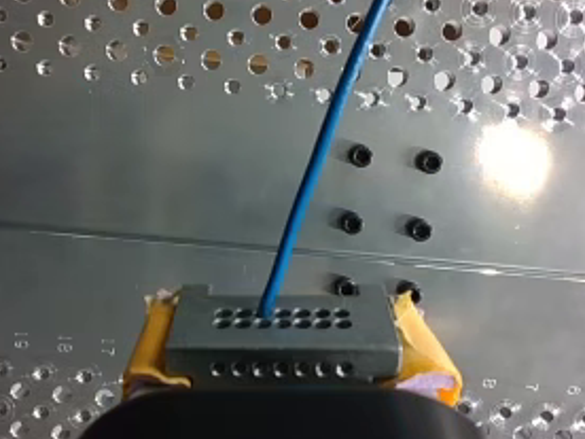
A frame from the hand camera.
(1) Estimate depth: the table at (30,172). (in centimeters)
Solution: Around 27.8 centimeters.
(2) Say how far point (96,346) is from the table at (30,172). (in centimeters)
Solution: Around 8.5 centimeters.
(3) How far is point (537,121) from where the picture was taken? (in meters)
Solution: Around 0.280 meters.
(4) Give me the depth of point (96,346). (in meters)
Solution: Around 0.295 meters.
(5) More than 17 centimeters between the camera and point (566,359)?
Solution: Yes.
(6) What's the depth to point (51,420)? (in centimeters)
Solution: Around 30.1 centimeters.
